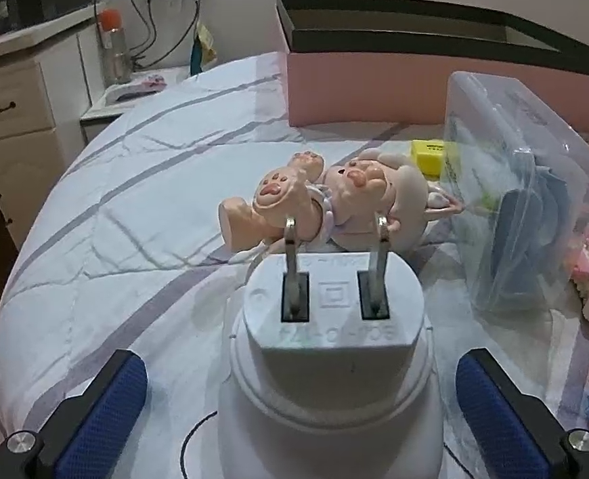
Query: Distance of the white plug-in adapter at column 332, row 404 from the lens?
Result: 7 cm
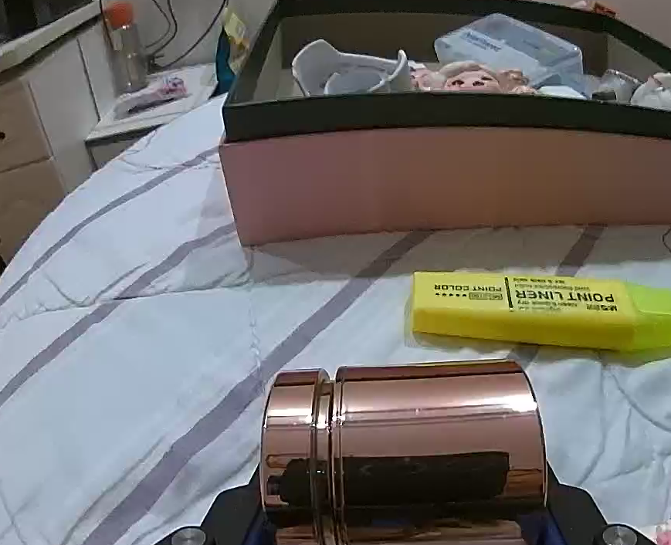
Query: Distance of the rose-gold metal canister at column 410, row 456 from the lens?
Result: 8 cm
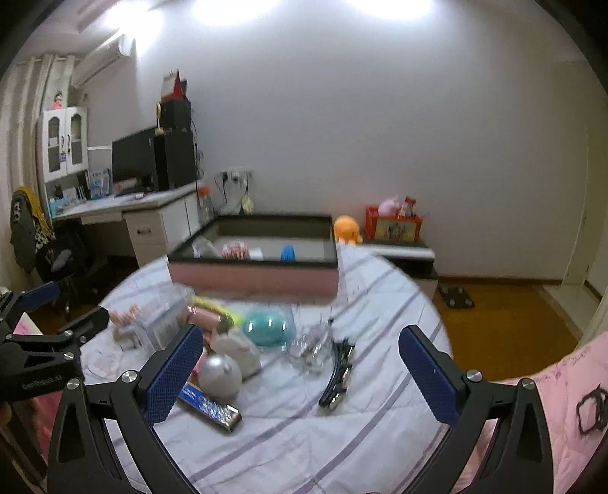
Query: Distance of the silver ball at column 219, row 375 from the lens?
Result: 18 cm
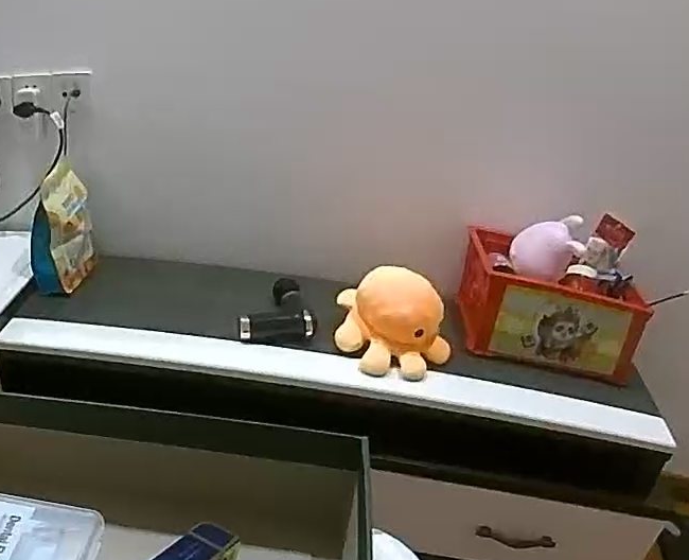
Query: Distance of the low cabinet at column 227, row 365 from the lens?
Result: 97 cm
